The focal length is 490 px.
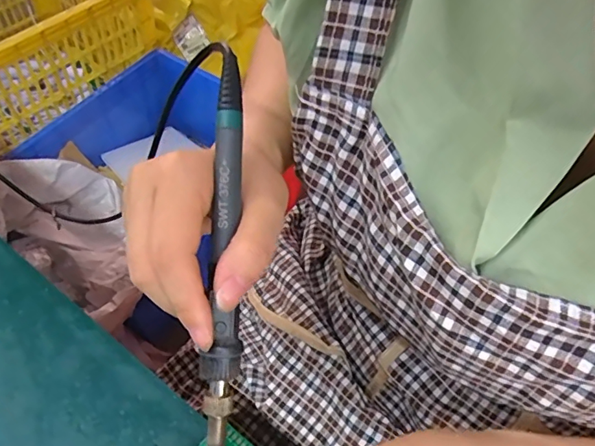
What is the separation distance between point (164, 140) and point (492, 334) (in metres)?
1.157

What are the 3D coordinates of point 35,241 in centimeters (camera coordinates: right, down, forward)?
(-41.7, 3.0, 77.9)

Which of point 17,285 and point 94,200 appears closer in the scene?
point 17,285

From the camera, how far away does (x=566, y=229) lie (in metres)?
0.177

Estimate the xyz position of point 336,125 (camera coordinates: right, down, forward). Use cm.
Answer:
(1.8, -4.6, 23.4)

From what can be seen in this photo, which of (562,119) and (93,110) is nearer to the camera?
(562,119)

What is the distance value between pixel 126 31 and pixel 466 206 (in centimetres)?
108.1

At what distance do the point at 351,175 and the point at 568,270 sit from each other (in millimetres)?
101

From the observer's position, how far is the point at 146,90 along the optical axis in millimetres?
1147

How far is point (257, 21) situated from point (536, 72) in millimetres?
1167

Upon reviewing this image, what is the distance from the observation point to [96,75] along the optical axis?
3.513ft

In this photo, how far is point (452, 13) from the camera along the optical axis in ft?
0.628

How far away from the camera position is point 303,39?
0.768 ft

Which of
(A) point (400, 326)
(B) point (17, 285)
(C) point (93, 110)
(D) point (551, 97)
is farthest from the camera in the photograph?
(C) point (93, 110)

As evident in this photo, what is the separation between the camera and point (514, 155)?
184 millimetres

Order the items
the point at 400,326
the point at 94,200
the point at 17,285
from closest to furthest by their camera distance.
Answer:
1. the point at 400,326
2. the point at 17,285
3. the point at 94,200

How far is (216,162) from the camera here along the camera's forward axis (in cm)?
21.8

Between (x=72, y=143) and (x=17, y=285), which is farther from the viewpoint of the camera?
(x=72, y=143)

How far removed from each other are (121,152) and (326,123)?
1.054 metres

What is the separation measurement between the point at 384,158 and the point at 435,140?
0.022m

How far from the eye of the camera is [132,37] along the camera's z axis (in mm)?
1110

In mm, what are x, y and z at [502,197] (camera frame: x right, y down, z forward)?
(76, -9, 186)

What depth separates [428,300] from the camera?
0.208 m
